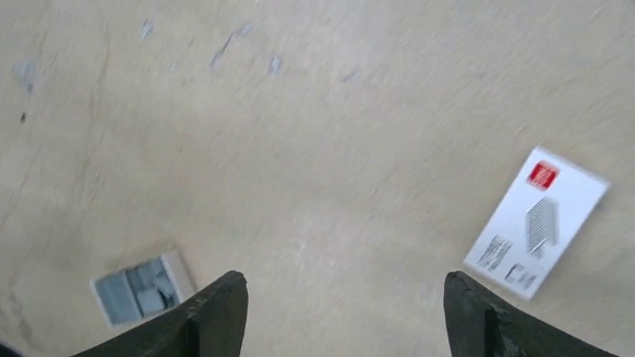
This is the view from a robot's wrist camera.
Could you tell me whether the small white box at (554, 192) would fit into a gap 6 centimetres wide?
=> yes
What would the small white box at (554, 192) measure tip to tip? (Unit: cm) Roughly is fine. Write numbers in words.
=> five centimetres
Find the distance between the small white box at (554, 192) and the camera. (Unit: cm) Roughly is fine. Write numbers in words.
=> eighteen centimetres
